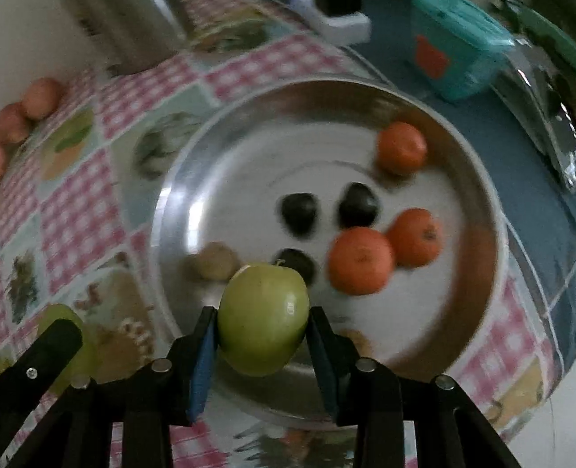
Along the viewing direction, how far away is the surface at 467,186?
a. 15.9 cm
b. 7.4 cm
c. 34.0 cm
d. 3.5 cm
a
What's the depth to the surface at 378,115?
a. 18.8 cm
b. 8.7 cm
a
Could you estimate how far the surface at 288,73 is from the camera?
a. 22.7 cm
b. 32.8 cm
a
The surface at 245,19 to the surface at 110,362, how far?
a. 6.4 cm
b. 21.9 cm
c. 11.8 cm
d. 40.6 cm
d
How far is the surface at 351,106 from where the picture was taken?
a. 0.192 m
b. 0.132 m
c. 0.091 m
a
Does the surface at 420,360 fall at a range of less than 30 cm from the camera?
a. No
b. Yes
b
